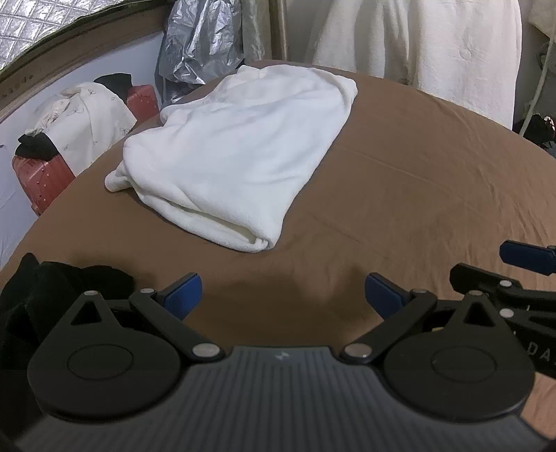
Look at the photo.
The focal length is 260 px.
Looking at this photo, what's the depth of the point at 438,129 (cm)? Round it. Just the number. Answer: 50
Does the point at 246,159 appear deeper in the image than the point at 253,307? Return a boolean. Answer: true
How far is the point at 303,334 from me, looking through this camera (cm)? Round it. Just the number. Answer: 25
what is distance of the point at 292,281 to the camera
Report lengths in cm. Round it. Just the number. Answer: 29
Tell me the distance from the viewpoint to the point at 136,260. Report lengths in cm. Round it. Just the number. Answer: 31
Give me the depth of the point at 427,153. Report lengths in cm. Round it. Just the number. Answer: 44
